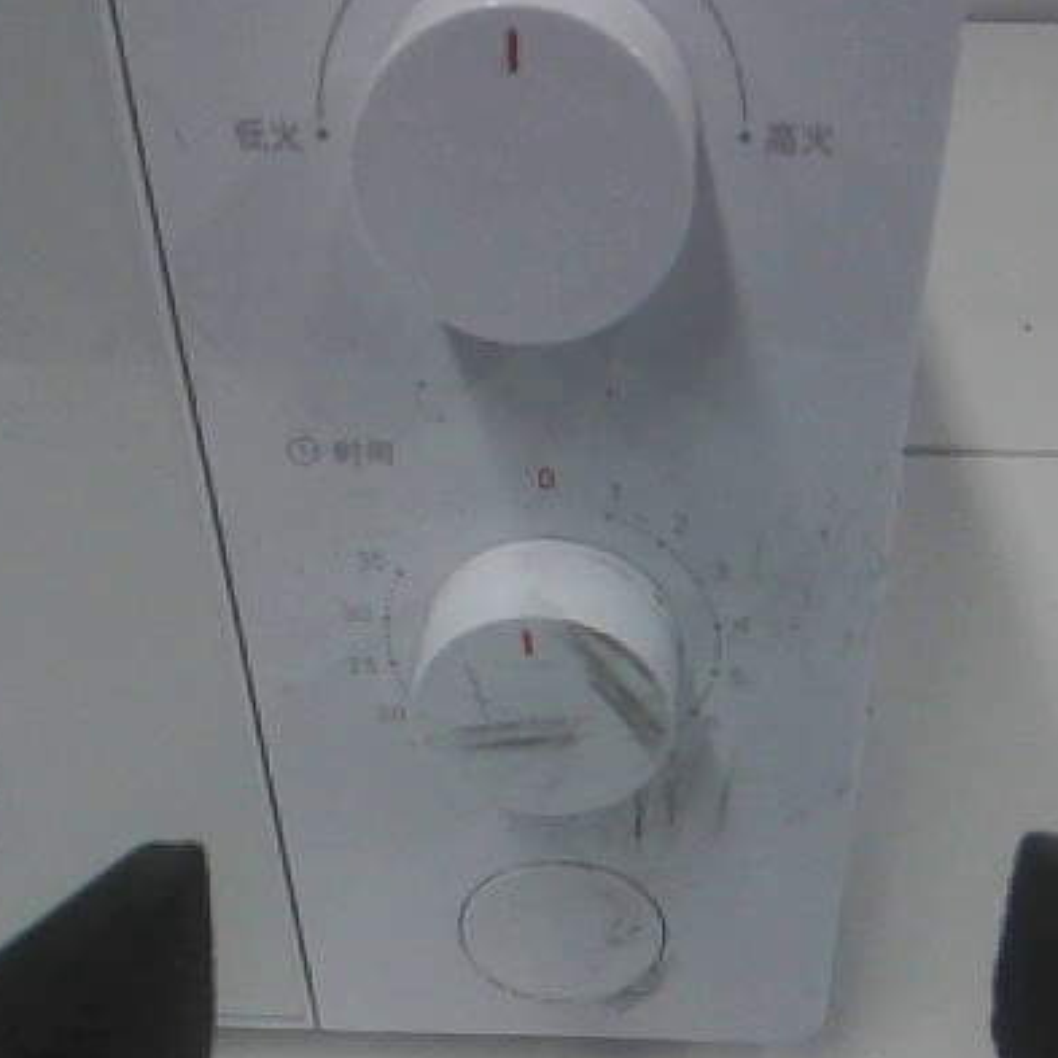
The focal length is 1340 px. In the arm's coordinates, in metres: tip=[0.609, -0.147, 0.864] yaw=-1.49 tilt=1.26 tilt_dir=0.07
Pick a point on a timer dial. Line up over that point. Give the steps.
Timer dial: at (545, 679)
Going straight down, the gripper lands: below the image
Offset right in the image ≈ -0.006 m
Offset up in the image ≈ 0.057 m
Image right, in the arm's axes = (cos(yaw), sin(yaw)) = (cos(-1.49), sin(-1.49)) = (0.081, -0.997)
Image up, in the arm's axes = (-sin(yaw), cos(yaw)) = (0.997, 0.081)
Move = offset right × image right + offset up × image up = -0.006 × (0.081, -0.997) + 0.057 × (0.997, 0.081) = (0.056, 0.011) m
Goal = tip + move = (0.609, -0.147) + (0.056, 0.011) = (0.665, -0.136) m
Length of the move = √(0.056² + 0.011²) = 0.057 m
Lined up to begin with (within 0.02 m)? 0.057 ≥ 0.02, so no
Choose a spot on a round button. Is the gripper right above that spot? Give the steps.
Round button: at (558, 935)
Going straight down, the gripper lands: below the image
Offset right in the image ≈ -0.002 m
Offset up in the image ≈ 0.069 m
Image right, in the arm's axes = (cos(yaw), sin(yaw)) = (cos(-1.49), sin(-1.49)) = (0.081, -0.997)
Image up, in the arm's axes = (-sin(yaw), cos(yaw)) = (0.997, 0.081)
Move = offset right × image right + offset up × image up = -0.002 × (0.081, -0.997) + 0.069 × (0.997, 0.081) = (0.069, 0.008) m
Goal = tip + move = (0.609, -0.147) + (0.069, 0.008) = (0.678, -0.139) m
Length of the move = √(0.069² + 0.008²) = 0.069 m
Lined up (within 0.02 m)? 0.069 ≥ 0.02, so no
